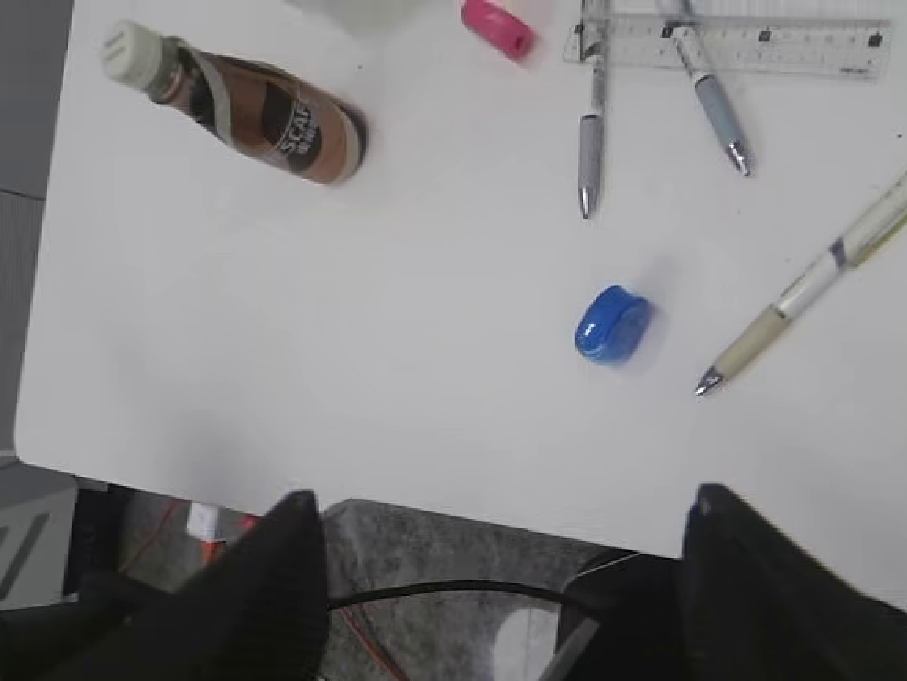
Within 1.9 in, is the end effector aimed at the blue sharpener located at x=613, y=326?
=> No.
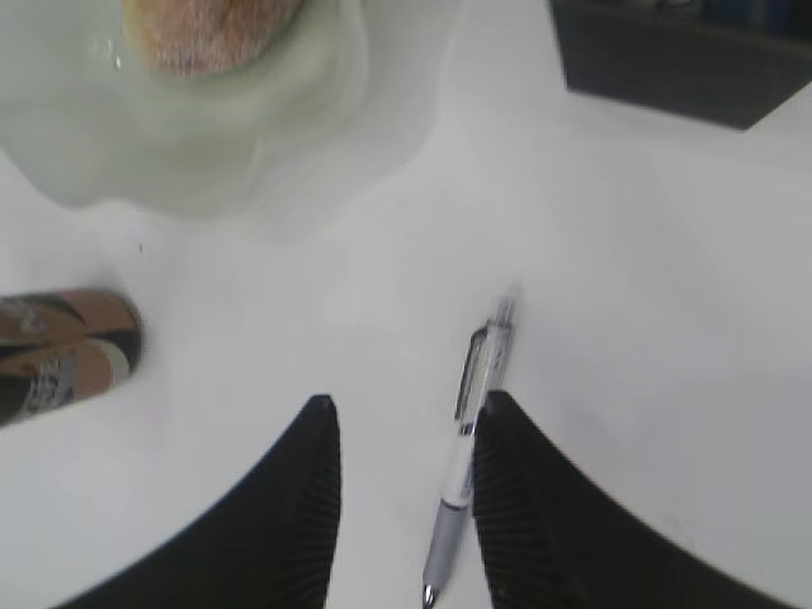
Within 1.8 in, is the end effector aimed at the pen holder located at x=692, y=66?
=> No.
